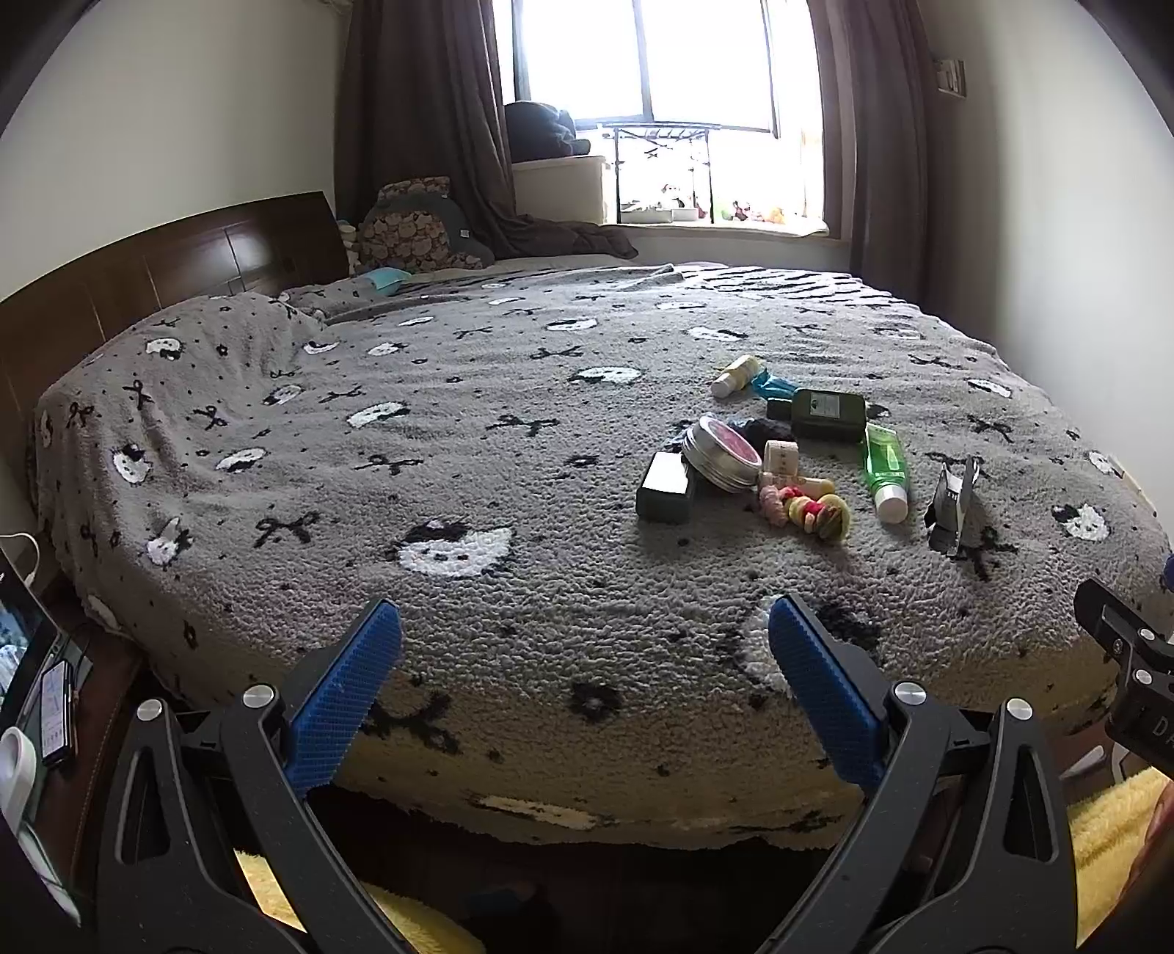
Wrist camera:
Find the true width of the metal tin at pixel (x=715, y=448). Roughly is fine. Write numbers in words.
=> seventy millimetres
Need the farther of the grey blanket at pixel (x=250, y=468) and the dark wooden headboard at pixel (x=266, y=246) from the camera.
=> the dark wooden headboard
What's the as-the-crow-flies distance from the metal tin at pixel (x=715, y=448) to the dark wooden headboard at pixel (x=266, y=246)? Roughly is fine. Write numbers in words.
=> one thousand six hundred thirty-three millimetres
